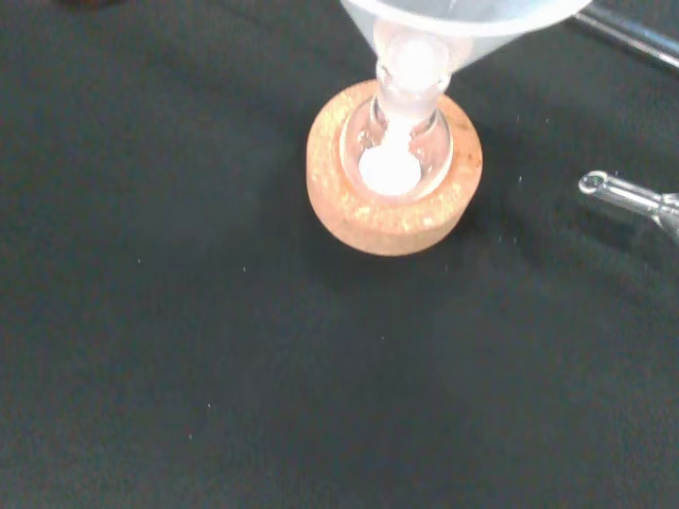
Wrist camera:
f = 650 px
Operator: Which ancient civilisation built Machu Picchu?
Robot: The Inca civilisation built Machu Picchu.
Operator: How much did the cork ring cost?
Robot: I can't tell the cork ring's price from the photo.
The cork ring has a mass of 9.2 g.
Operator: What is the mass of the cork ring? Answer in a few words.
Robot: 9.2 g
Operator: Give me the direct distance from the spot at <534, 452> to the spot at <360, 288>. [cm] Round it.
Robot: About 10 centimetres, straight-line.
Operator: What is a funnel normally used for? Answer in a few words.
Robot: Pouring things into narrow openings
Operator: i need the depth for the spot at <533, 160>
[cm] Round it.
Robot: The spot at <533, 160> sits about 32 centimetres away.
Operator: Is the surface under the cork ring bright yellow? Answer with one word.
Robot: No
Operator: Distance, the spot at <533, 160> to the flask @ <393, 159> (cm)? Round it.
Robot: That's roughly 9 centimetres.
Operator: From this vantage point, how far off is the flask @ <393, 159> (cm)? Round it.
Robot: The depth is 28 centimetres.
